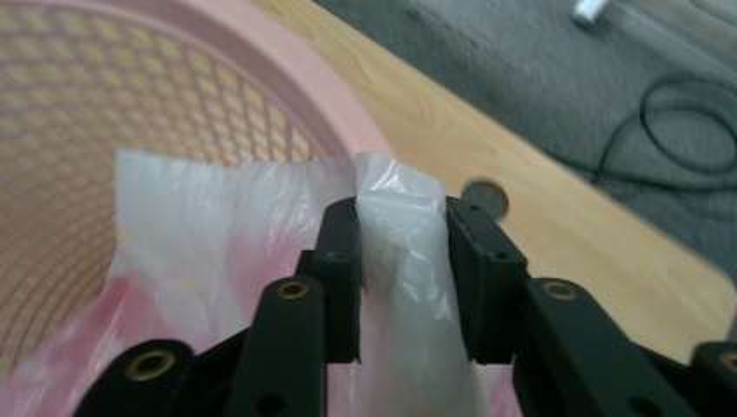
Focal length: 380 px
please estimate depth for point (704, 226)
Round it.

Around 1.1 m.

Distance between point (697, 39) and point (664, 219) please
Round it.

Around 0.7 m.

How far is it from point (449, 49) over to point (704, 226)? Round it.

Around 0.9 m.

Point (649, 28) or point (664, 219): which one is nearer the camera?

Point (664, 219).

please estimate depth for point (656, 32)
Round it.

Around 1.3 m.

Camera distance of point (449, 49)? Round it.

Around 1.2 m.

